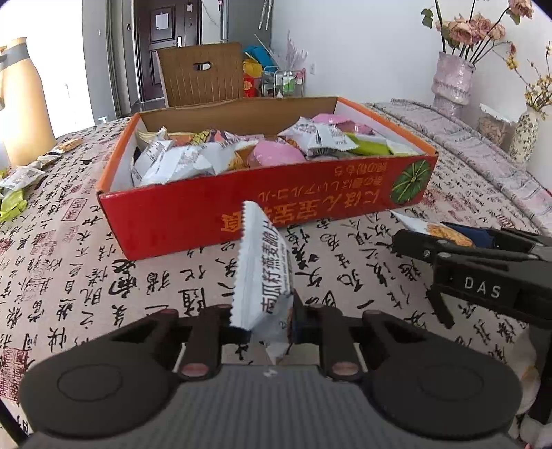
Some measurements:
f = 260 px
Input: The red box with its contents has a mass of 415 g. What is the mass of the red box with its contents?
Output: The red box with its contents has a mass of 415 g.
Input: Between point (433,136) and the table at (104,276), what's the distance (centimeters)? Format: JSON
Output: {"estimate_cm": 64.9}
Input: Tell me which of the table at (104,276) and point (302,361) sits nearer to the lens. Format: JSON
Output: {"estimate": "point (302,361)"}
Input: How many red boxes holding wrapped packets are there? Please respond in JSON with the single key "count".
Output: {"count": 1}
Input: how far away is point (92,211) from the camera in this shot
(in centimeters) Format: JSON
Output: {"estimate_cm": 24.7}
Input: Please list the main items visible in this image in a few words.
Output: Red box, wrapped packets, patterned tablecloth, flowers, vase, black gripper
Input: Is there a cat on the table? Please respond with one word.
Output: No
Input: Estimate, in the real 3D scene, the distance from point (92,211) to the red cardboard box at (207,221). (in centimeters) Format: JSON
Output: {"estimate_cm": 16.8}
